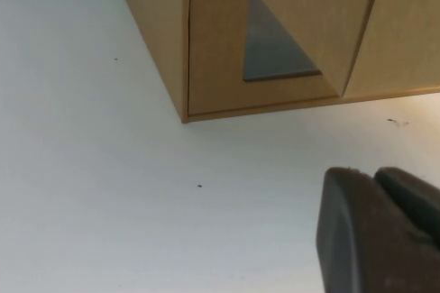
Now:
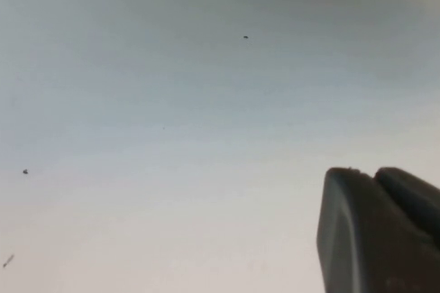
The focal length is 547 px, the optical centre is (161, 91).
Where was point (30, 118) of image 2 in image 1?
out of view
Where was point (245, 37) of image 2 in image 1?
[198, 186]
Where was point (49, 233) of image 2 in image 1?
out of view
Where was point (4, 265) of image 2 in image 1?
out of view
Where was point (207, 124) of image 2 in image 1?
[164, 275]
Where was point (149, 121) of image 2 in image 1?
[107, 273]
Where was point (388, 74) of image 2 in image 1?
hidden
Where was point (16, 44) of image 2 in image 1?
out of view
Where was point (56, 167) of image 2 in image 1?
out of view
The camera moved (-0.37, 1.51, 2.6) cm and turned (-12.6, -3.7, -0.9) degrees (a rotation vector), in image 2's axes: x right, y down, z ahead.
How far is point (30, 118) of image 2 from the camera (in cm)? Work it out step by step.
In image 1: out of view, so can't triangulate
Depth ≈ 28.8 cm
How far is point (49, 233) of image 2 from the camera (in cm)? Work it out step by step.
In image 1: out of view, so can't triangulate
Depth ≈ 23.9 cm
